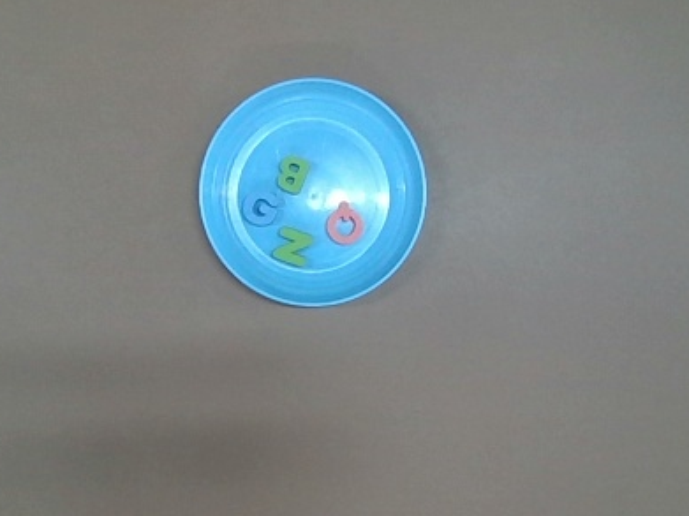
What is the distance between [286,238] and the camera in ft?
2.017

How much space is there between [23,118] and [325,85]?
275 mm

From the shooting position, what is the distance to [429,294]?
62.4 centimetres

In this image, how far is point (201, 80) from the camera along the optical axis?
62.0cm

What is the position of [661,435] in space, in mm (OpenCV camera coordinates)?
(292, 165, 628)

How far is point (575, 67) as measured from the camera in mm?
628

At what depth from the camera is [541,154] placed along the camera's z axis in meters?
0.627

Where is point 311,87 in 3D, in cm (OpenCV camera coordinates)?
(-3.0, -14.8, 60.7)

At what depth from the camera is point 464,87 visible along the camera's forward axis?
625 mm

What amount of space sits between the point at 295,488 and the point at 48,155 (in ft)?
1.249

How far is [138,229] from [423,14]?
0.320 meters

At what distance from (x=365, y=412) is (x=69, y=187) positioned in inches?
13.41

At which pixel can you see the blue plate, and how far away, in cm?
[356, 129], 61.6 cm

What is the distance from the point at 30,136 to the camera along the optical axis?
0.616m

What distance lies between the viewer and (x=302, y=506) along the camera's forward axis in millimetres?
620
